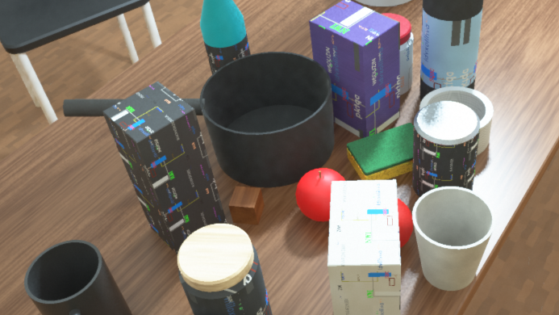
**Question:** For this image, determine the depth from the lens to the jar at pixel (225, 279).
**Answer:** 565 millimetres.

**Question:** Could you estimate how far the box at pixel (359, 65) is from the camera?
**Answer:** 776 millimetres.

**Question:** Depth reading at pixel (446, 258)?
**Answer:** 625 millimetres.

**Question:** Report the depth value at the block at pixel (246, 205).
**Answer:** 760 millimetres.

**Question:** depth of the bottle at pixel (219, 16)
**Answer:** 834 millimetres.

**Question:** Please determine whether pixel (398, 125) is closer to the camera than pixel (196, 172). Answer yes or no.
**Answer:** No.

